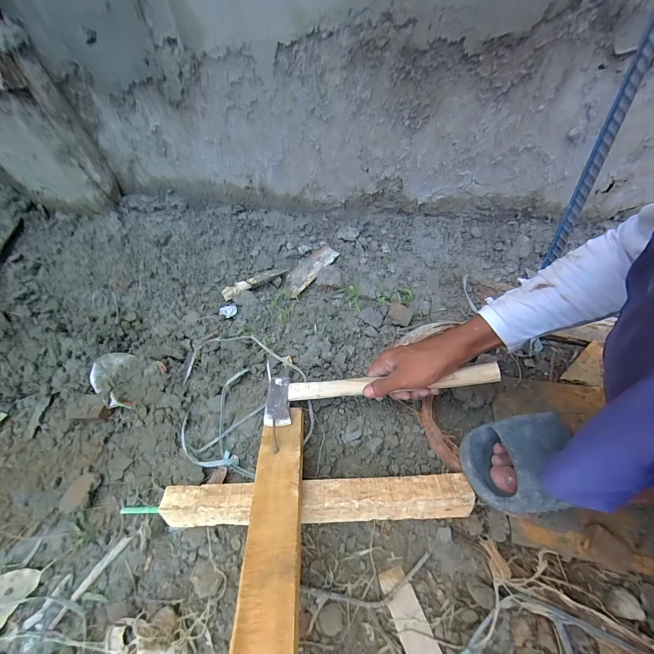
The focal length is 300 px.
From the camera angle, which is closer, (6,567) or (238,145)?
(6,567)

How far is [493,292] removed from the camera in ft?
2.109

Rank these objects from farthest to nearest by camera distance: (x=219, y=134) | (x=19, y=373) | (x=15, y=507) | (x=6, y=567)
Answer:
(x=219, y=134), (x=19, y=373), (x=15, y=507), (x=6, y=567)

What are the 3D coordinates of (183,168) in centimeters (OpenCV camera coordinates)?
(-38.4, -42.5, 80.1)

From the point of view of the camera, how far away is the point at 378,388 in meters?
0.413

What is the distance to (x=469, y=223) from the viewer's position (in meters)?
0.758

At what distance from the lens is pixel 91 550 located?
0.402 m

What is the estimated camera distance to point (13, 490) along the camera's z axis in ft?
1.574

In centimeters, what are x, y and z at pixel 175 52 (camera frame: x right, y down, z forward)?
(-30.1, -54.6, 59.3)

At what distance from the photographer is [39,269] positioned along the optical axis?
2.699ft

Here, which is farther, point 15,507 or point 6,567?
point 15,507

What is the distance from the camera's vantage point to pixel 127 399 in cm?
54.1

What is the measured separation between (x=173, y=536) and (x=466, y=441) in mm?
422

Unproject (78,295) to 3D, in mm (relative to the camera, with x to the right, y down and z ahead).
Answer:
(-651, -82, 782)

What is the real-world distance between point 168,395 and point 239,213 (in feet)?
1.786

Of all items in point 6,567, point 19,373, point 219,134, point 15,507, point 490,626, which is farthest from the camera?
point 219,134

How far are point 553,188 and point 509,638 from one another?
79.7 centimetres

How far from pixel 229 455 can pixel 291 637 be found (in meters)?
0.238

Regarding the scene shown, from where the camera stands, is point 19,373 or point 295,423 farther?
point 19,373

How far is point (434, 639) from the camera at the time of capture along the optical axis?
0.324 metres

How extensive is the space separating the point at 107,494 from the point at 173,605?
0.195 meters

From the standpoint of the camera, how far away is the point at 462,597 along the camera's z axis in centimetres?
34.6

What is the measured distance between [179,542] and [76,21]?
967mm
